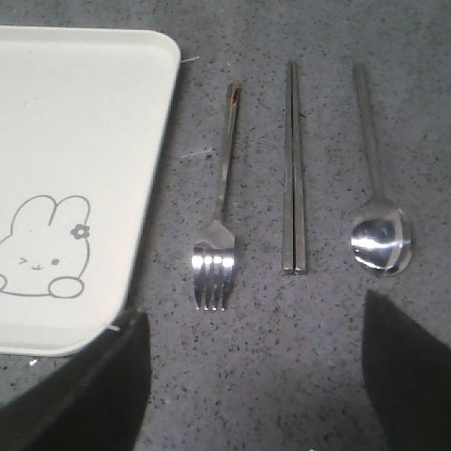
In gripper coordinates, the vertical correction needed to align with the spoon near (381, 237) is 4.1cm down.
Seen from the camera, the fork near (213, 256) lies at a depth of 27.6cm.
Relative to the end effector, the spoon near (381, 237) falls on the right.
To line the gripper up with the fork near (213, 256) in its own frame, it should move 2.6cm to the left and 4.9cm down.
